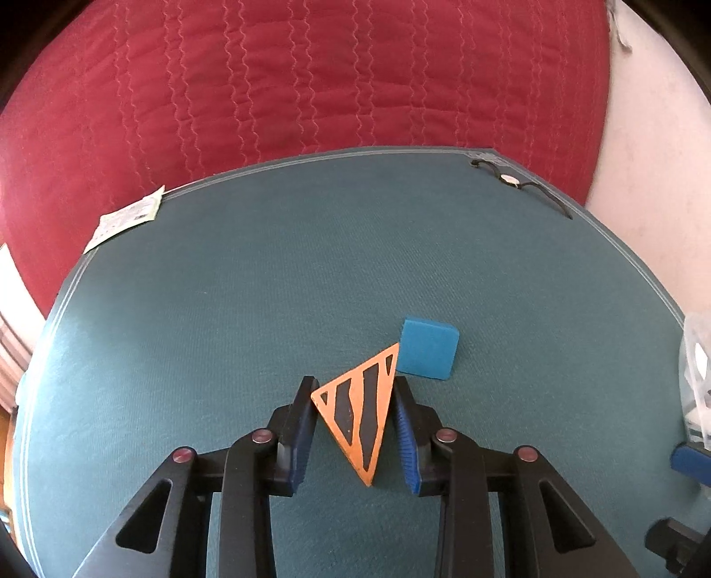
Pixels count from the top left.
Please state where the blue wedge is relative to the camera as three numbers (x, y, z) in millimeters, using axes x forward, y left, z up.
(139, -35, -18)
